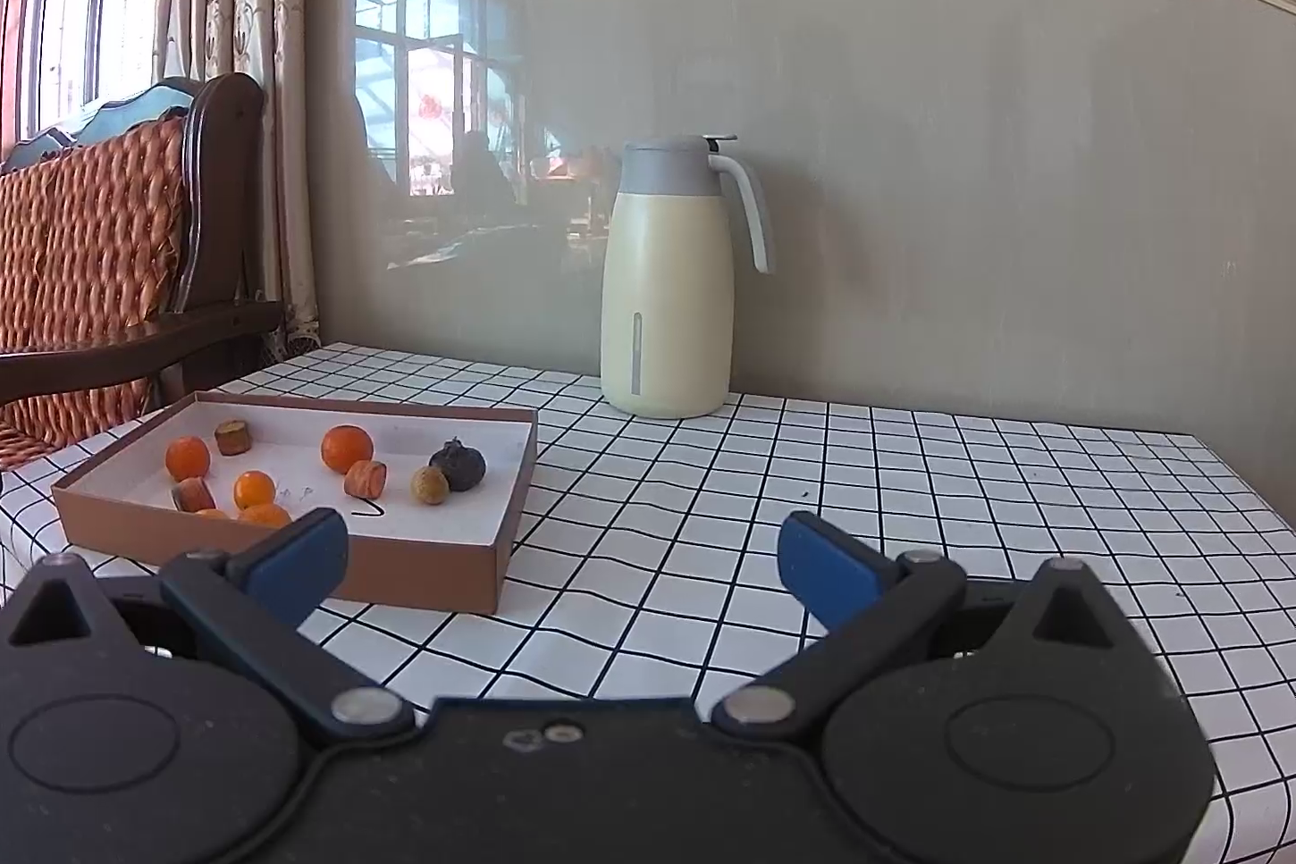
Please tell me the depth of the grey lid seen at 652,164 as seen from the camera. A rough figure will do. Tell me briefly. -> I'd say 614 mm.
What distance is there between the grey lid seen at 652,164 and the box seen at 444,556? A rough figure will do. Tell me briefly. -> The distance is about 420 mm.
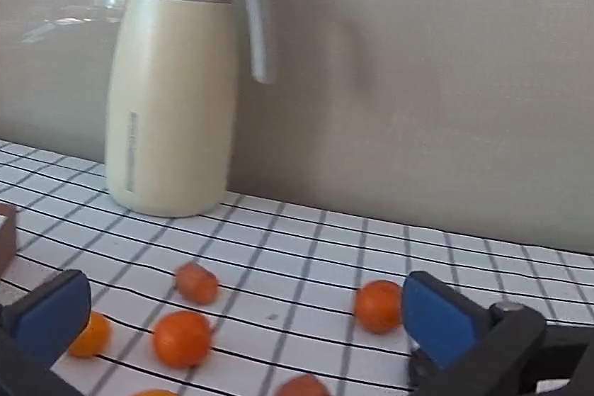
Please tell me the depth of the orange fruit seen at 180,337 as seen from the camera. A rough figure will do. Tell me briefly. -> I'd say 320 mm.
